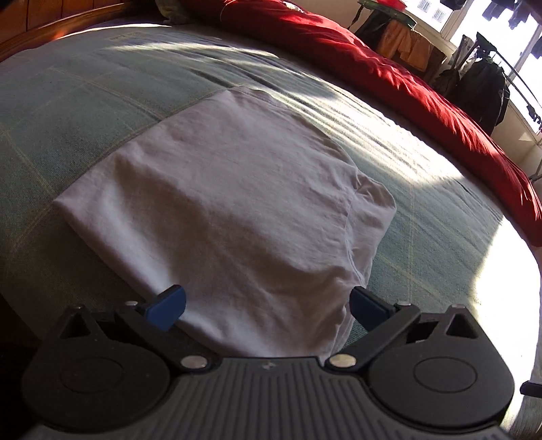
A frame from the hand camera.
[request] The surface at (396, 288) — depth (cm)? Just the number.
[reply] 20.7
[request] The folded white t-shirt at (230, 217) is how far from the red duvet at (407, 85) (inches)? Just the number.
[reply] 28.6
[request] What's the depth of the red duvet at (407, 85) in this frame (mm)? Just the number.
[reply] 576
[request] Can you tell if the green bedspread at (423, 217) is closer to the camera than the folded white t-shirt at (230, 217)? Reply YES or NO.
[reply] NO
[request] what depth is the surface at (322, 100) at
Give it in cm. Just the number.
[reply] 42.3
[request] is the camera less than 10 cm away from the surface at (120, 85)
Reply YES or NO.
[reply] NO
